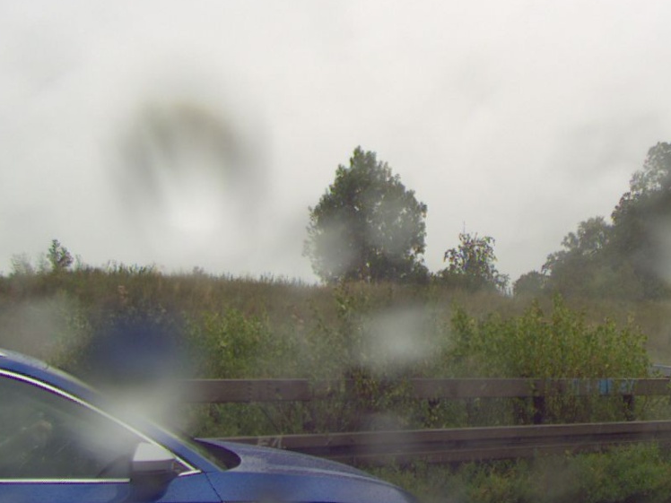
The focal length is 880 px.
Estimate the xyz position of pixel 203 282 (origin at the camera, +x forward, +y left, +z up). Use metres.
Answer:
(39.88, 5.93, -1.38)

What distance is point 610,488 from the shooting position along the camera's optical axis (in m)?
8.38

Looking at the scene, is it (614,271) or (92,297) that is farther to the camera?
(614,271)

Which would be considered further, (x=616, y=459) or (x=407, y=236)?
(x=407, y=236)

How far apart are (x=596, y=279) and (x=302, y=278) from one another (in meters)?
22.1

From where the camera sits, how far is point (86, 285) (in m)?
36.9

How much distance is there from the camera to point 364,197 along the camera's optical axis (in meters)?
59.6

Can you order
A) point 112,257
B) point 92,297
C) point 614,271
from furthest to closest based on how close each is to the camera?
point 614,271, point 112,257, point 92,297

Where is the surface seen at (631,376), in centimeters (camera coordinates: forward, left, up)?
(951, -323, -131)

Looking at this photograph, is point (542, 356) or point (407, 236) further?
point (407, 236)

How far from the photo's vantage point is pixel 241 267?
1685 inches

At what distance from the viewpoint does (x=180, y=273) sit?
40430 millimetres

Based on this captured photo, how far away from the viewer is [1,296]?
3463cm

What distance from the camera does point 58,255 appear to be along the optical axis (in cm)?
3989

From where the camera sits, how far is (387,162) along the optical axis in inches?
2500

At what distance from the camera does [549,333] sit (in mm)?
9358

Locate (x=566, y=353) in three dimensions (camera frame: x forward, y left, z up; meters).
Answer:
(8.89, -2.35, -1.00)

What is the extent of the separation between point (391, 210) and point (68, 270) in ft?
87.2

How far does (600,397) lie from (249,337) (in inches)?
150

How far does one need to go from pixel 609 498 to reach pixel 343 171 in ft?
173

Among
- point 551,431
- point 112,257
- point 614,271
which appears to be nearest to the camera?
point 551,431

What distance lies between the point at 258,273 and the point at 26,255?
1097 cm

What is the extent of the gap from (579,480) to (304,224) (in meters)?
58.1
